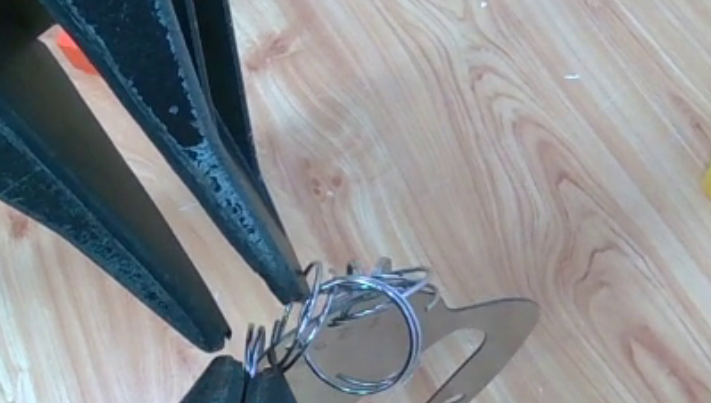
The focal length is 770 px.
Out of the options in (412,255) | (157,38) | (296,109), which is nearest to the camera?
(157,38)

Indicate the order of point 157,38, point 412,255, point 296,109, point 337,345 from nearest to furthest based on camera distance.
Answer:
point 157,38 → point 337,345 → point 412,255 → point 296,109

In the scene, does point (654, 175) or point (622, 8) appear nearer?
point (654, 175)

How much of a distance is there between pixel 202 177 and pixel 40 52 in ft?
0.157

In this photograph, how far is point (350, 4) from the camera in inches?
17.55

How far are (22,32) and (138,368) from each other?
0.835 ft

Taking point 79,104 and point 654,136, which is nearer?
point 79,104

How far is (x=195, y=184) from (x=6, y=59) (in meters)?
0.037

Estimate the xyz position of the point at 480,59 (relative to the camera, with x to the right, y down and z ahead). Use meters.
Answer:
(0.064, -0.073, 0.419)

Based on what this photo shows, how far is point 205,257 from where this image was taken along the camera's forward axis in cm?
38.8

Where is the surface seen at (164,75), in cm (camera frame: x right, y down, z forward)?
(-2.9, -1.9, 11.7)

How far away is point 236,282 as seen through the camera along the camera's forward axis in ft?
1.247

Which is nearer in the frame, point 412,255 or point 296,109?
point 412,255

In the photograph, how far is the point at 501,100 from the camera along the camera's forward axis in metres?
0.407

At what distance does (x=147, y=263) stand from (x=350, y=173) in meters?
0.271

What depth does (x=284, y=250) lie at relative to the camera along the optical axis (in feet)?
0.461

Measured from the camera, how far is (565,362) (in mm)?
345

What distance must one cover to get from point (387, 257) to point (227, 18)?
228 mm

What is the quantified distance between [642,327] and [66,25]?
11.94 inches

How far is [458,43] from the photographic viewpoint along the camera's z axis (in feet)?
1.395

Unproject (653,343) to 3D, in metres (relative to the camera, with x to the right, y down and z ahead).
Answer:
(0.130, 0.063, 0.345)

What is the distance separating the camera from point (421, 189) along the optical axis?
15.37 inches

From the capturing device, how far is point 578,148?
39.0 cm
